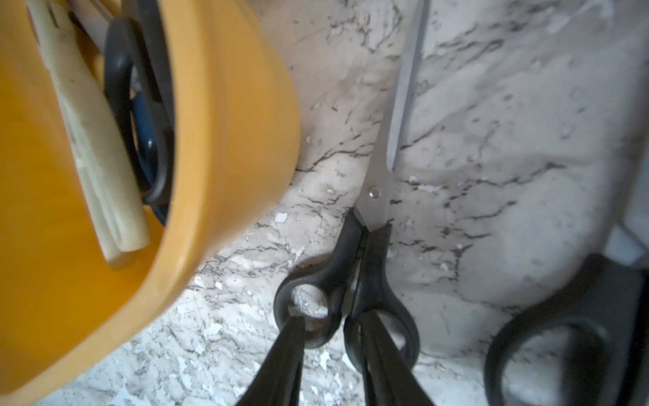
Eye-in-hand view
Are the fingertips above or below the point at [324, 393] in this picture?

above

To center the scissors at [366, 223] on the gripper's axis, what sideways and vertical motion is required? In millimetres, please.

right by 16 millimetres and up by 39 millimetres

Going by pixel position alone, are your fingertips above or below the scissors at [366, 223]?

below

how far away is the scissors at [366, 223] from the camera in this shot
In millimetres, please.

approx. 93 millimetres

